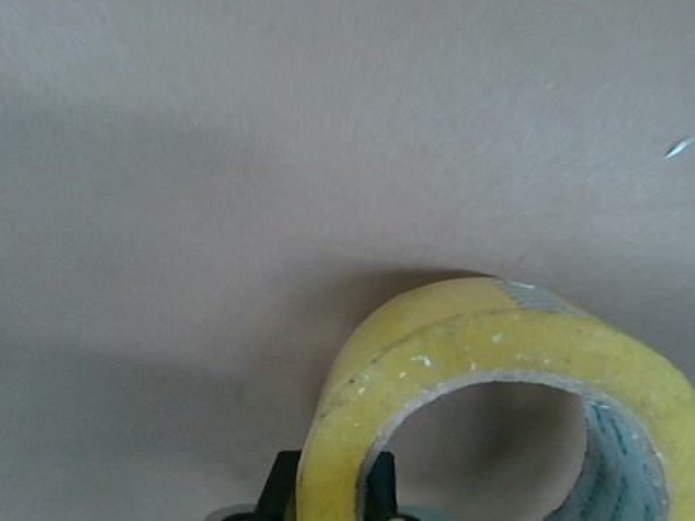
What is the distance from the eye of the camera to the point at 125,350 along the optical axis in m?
0.18

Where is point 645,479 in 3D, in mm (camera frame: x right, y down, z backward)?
(77, 57, -137)

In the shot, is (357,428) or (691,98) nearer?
(357,428)

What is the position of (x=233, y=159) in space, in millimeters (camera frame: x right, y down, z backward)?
(-35, -31, -174)

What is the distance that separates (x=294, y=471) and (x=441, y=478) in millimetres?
69

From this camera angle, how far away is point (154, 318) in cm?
18.1

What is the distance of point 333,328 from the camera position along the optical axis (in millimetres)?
184

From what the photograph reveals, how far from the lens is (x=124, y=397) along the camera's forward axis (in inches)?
7.26

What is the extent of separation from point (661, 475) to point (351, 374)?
8.0 cm

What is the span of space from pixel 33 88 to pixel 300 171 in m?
0.08

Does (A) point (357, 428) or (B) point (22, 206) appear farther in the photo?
(B) point (22, 206)

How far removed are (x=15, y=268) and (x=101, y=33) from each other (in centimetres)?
7.5

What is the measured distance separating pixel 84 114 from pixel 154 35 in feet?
0.10

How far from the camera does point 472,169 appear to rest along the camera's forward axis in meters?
0.18

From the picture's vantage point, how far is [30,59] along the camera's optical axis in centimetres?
16.6

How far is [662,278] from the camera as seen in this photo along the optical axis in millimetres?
190

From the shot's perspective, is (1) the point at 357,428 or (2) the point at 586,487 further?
(2) the point at 586,487

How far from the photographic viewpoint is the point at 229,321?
7.19 inches

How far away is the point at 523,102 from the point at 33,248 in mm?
159

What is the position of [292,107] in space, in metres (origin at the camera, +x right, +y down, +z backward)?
(-0.016, -0.046, -0.173)

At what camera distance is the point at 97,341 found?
0.592ft
